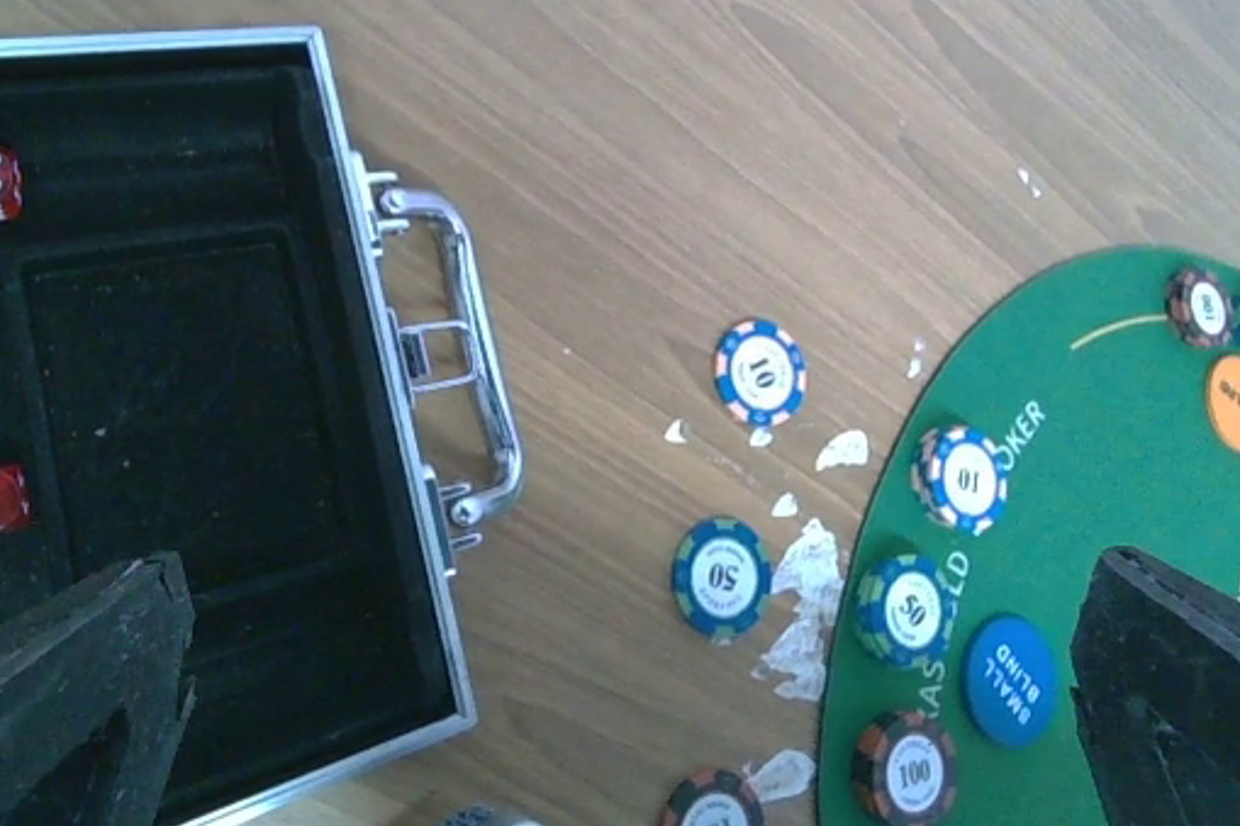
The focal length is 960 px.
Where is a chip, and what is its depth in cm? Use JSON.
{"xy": [761, 371], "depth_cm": 36.0}
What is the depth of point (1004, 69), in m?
0.46
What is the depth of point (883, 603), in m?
0.35
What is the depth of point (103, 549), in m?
0.25
